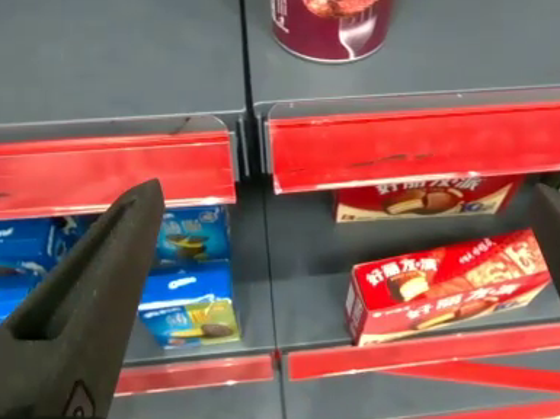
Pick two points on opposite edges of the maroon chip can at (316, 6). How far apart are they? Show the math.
Physical span ≈ 6.3 cm
Edges: (271, 6), (392, 6)
Span in the image = 392 − 271 = 121 px
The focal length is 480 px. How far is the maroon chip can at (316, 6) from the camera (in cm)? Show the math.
Depth = focal length × physical span / span in the image = 480 × 6.3 / 121 = 25.0 cm
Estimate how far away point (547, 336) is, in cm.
62.3
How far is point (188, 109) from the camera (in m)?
0.241
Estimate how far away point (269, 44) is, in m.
0.270
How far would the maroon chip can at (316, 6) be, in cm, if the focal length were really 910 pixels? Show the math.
Depth = focal length × physical span / span in the image = 910 × 6.3 / 121 = 47.4 cm
